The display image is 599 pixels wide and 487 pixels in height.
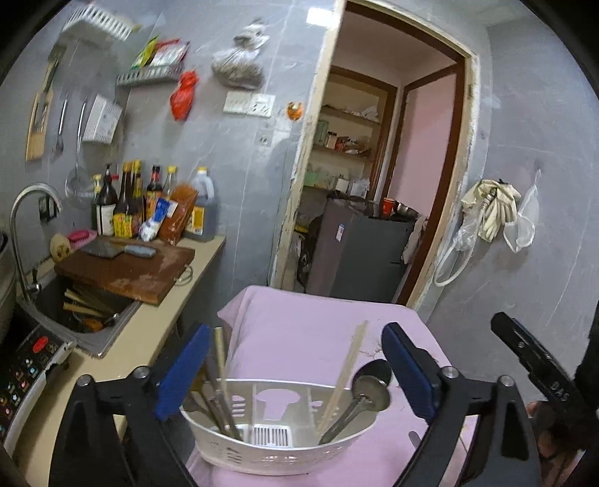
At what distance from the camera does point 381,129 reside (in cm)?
178.8

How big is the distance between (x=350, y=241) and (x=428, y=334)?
2.670ft

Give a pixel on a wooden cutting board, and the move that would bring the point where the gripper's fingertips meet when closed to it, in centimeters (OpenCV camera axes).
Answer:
(127, 270), offset (-40.6, -1.2, 31.8)

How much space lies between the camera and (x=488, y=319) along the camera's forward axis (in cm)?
67.9

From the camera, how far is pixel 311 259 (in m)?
1.886

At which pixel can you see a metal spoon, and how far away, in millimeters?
(368, 387), 188 millimeters

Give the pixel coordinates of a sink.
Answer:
[75, 306]

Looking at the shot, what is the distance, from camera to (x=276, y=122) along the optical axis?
0.699 meters

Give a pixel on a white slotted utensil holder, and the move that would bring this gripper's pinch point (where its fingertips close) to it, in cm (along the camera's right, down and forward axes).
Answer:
[276,430], offset (-2.5, 18.7, 11.3)

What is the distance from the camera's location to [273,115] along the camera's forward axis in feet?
2.249

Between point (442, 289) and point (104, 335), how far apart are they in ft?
4.305

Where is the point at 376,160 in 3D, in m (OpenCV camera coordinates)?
(0.741, -0.928, 1.906)

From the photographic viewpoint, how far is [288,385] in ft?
0.707

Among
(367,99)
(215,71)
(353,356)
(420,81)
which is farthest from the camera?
(367,99)

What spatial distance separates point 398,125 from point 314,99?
4.731ft

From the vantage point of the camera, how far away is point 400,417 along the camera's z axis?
29.4cm

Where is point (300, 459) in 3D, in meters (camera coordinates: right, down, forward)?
(0.004, 0.193, 0.162)

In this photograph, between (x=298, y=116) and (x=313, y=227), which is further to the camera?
(x=313, y=227)

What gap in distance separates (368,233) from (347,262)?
205 mm

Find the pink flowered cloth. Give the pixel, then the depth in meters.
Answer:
[299,336], 0.451 meters

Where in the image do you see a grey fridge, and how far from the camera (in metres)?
[360, 254], 1.324 metres

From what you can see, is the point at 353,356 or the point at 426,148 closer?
the point at 353,356

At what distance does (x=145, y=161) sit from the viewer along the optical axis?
698 mm
